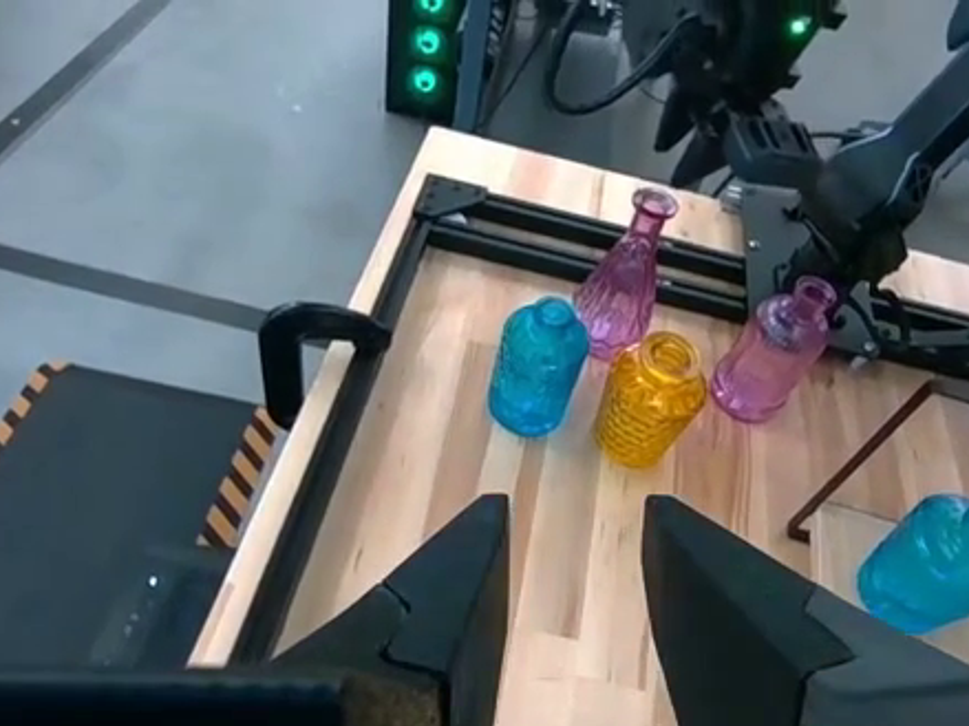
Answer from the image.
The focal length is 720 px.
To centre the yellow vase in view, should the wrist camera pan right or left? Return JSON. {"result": "right"}
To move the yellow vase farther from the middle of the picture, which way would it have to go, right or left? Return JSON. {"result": "right"}
